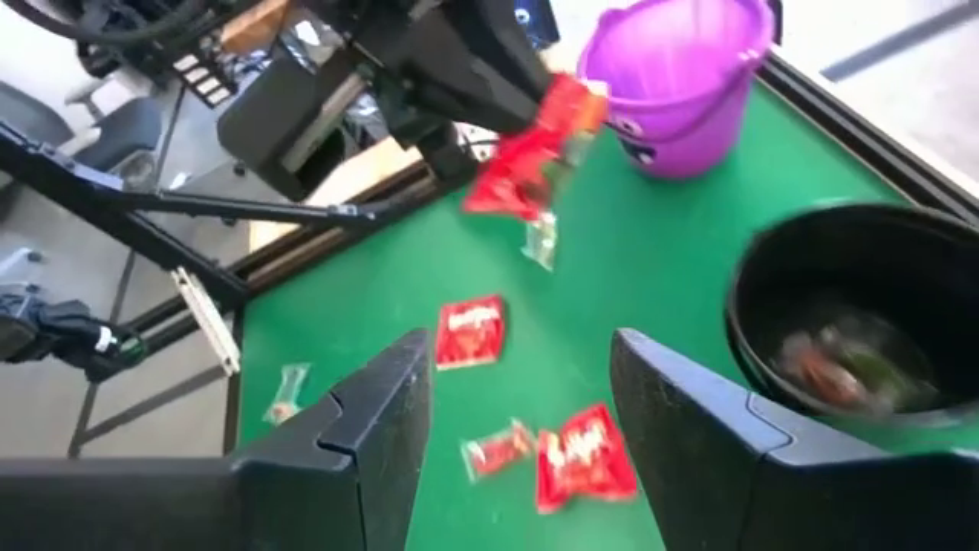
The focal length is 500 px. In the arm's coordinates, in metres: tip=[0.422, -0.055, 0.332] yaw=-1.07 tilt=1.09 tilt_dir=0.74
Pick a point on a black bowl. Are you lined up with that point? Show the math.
Black bowl: pixel (857, 320)
Spot straight below the gripper: below the image
Gap right in the image ~ 0.152 m
Gap up in the image ~ 0.151 m
Image right, in the arm's axes = (cos(yaw), sin(yaw)) = (cos(-1.07), sin(-1.07)) = (0.480, -0.877)
Image up, in the arm's axes = (-sin(yaw), cos(yaw)) = (0.877, 0.480)
Move = gap right * image right + gap up * image up = 0.152 * (0.480, -0.877) + 0.151 * (0.877, 0.480) = (0.205, -0.061) m
Goal = tip + move = (0.422, -0.055) + (0.205, -0.061) = (0.627, -0.116) m
Length of the move = sqrt(0.205**2 + (-0.061)**2) = 0.214 m
Lined up (within 0.02 m)? 0.214 >= 0.02, so no
